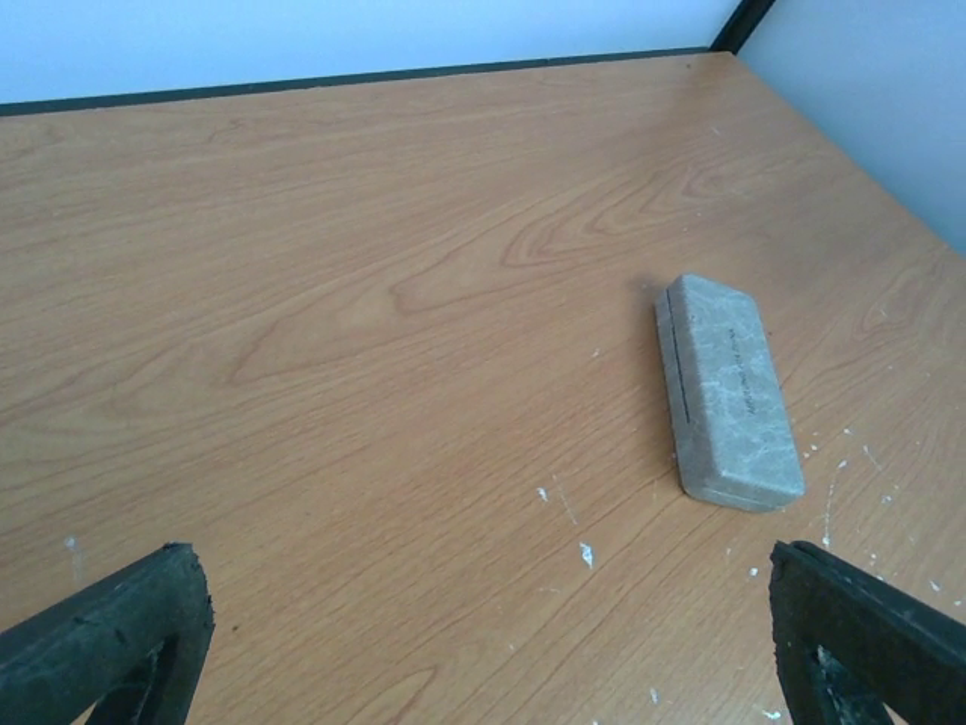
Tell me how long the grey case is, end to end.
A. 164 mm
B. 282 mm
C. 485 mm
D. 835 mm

A. 164 mm

